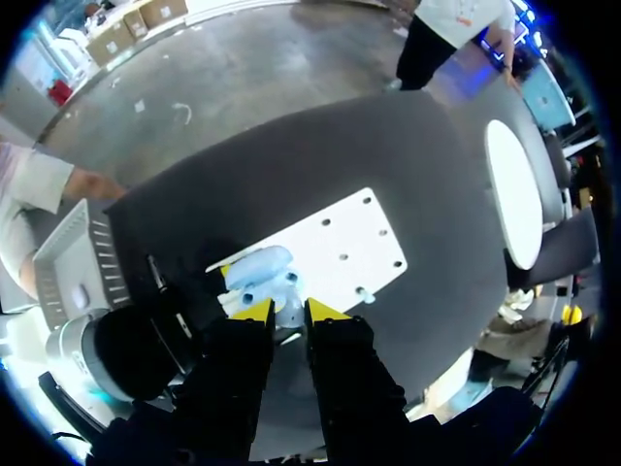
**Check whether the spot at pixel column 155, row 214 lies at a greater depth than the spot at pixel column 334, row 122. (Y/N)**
N.

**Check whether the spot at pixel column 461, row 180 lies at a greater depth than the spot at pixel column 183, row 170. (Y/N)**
Y.

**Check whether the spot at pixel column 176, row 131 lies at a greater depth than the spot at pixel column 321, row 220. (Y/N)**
Y.

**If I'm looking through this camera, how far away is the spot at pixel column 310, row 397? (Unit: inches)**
About 10.6 inches.

